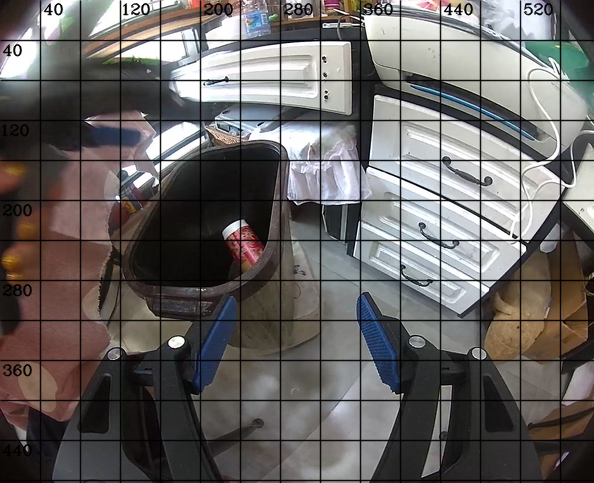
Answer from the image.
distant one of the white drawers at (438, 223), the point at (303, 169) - The point at (303, 169)
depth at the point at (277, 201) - 26.6 cm
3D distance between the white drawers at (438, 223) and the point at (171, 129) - 164.6 cm
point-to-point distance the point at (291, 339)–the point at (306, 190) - 39.5 cm
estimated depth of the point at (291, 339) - 53.6 cm
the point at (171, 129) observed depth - 128.7 cm
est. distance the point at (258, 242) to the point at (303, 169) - 23.2 cm
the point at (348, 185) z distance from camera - 51.7 cm
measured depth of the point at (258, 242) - 45.5 cm
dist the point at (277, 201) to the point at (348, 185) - 30.0 cm
